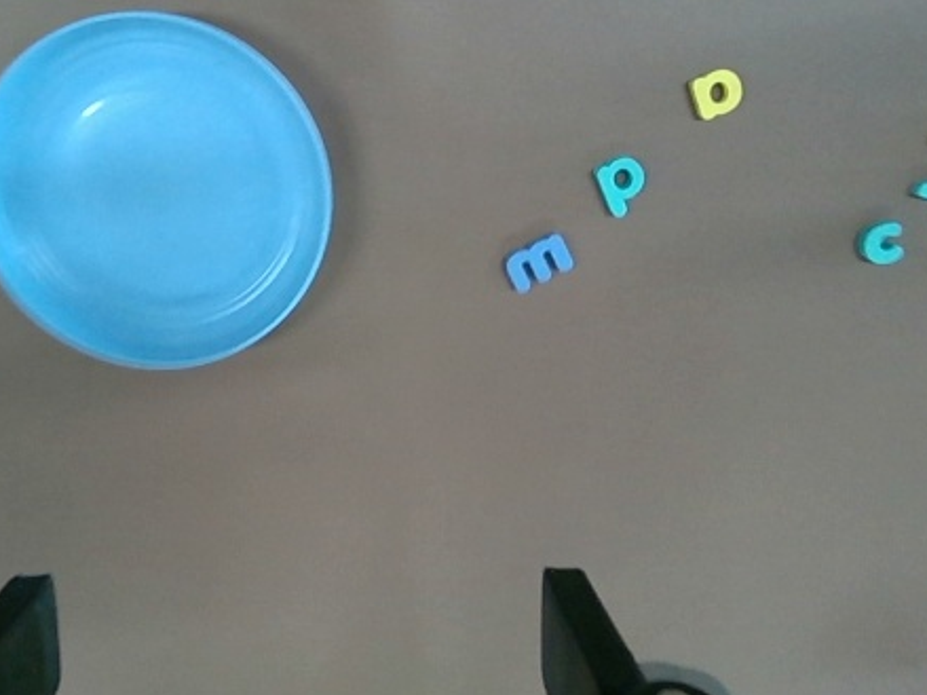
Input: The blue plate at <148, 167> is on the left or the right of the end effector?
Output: left
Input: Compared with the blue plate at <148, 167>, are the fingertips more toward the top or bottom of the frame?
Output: bottom
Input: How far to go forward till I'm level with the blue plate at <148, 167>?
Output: 30.3 centimeters
